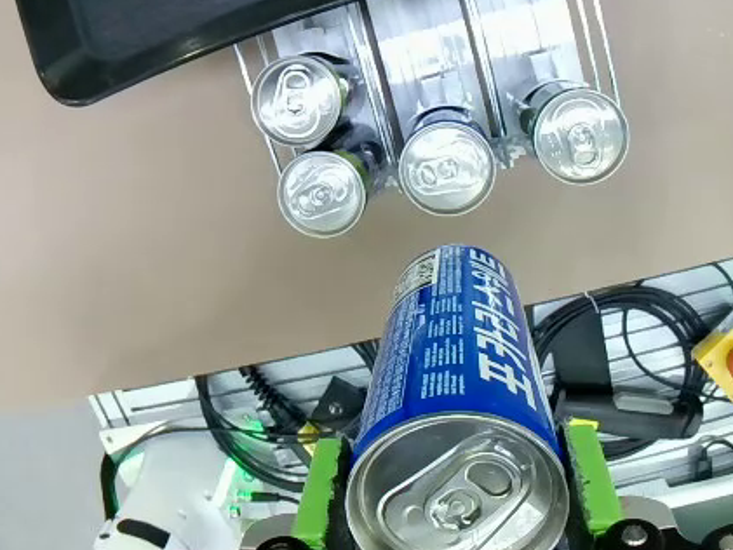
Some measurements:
I'd like to know which is nearer the camera: the surface at (75,270) or the surface at (566,390). Tell me briefly.
Closer: the surface at (75,270)

Has the surface at (385,119) got more than 7.3 in of space between it and the camera? Reply YES or NO.
YES.

I'm wondering how far the surface at (566,390) is from the surface at (385,119). Tell me briefly.
Looks like 15.2 in.

